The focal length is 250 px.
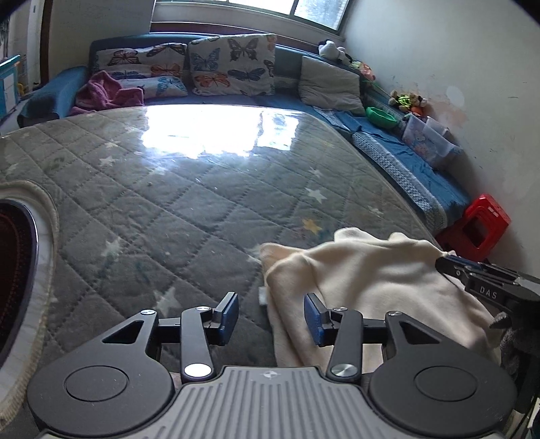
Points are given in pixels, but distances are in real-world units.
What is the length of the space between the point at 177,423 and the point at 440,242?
181.0cm

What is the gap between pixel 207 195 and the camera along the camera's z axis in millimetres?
258

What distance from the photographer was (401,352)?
0.064 m

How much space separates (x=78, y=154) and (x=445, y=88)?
2.240 metres

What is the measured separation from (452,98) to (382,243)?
6.586 ft

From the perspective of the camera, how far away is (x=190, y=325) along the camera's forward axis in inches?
3.44

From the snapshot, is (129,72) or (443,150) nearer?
(129,72)

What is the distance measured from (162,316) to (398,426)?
0.163 m

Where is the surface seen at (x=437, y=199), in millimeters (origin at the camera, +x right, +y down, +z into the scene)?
(910, -210, 1151)

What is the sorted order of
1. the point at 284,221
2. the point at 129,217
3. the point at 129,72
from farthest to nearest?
the point at 129,72 > the point at 284,221 > the point at 129,217

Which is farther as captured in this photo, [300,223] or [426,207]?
[426,207]

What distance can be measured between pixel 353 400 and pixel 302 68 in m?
2.074

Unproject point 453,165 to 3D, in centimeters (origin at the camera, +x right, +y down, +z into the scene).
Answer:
(139.4, -55.1, 149.6)

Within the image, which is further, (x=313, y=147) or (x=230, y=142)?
(x=313, y=147)

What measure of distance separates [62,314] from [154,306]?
0.079 metres

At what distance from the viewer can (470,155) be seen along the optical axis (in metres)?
1.347

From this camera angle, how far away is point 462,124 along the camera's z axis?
133.7cm

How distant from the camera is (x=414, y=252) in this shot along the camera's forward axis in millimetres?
244

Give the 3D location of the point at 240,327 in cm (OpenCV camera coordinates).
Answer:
(-2.3, 6.6, 17.4)

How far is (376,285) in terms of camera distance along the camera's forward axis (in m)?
0.197

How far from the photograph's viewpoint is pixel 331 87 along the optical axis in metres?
1.696

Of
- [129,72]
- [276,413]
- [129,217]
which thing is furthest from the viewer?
[129,72]

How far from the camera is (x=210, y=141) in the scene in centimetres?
33.2
